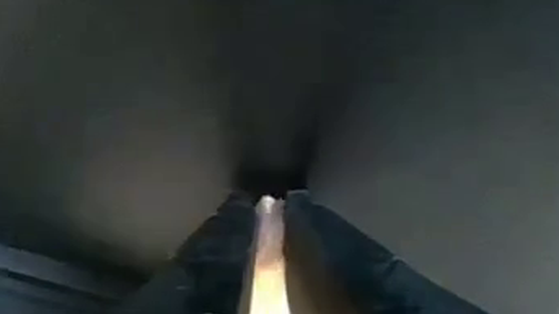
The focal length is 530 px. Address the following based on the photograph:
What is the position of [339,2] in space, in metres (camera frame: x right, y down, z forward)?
(0.009, -0.024, 0.082)

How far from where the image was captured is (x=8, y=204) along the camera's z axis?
0.419ft

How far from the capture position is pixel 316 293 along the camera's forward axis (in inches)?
3.14

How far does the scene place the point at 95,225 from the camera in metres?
0.136

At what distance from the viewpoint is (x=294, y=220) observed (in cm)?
9.1

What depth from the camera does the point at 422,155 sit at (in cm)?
11.3

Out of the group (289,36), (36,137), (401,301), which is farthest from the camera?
(36,137)

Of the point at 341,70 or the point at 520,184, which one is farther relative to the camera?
the point at 520,184

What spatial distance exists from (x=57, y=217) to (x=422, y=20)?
10.0cm

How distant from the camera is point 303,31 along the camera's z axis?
0.285ft

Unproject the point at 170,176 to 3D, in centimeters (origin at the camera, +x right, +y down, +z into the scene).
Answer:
(-2.5, 0.4, 11.8)

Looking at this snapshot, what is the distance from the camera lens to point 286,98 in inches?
3.90

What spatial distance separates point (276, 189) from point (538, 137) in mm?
54

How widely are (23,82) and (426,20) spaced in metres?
0.073

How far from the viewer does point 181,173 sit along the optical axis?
118 mm

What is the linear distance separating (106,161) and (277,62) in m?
0.048

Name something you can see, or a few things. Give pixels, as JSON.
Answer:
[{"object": "thin pale strip", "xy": [263, 295]}]

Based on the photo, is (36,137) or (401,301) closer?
(401,301)
